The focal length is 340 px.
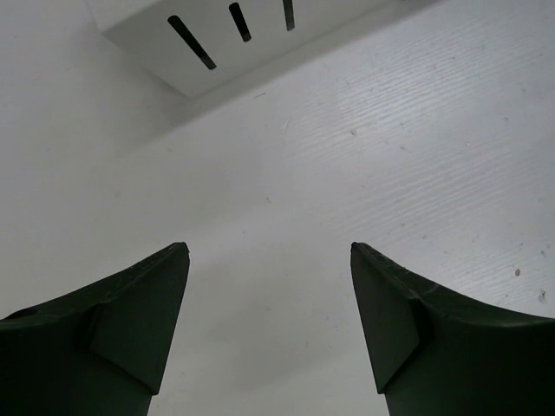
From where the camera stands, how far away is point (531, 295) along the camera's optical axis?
27.0cm

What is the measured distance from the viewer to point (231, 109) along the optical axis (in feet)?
0.928

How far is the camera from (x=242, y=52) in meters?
0.240

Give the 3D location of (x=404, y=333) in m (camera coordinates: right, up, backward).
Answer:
(0.031, -0.030, -0.085)

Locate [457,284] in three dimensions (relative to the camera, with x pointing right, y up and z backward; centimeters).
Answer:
(14.5, -5.9, -27.5)

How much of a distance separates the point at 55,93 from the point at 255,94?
17.9 cm

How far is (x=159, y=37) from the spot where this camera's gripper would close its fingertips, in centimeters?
12.9

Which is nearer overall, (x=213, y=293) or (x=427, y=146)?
(x=427, y=146)

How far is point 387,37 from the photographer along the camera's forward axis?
0.878 ft

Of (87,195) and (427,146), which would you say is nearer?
(427,146)

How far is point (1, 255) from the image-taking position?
311 mm

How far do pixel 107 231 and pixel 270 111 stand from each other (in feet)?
0.585

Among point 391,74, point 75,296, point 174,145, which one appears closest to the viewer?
point 75,296

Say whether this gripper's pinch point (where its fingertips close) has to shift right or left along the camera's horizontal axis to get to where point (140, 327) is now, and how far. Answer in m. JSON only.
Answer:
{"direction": "left", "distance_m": 0.036}

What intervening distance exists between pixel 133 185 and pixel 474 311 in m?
0.284

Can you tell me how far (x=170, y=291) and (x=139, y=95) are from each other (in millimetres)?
223

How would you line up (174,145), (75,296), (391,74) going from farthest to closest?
1. (174,145)
2. (391,74)
3. (75,296)

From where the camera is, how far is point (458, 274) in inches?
10.79

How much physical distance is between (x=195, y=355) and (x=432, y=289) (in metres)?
0.262

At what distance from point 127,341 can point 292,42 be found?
24.0 cm

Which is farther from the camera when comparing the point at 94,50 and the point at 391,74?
the point at 94,50

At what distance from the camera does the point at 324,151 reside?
0.912 feet

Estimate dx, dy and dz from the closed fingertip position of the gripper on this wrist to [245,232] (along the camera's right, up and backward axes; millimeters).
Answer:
(-23, -1, -139)

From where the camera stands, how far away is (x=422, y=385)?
76 mm

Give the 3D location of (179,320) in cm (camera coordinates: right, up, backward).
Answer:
(-8.9, -9.5, -29.9)

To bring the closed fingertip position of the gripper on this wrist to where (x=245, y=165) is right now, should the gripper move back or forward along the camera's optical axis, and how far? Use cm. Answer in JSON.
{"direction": "forward", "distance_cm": 13.5}

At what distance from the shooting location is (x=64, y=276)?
1.006ft
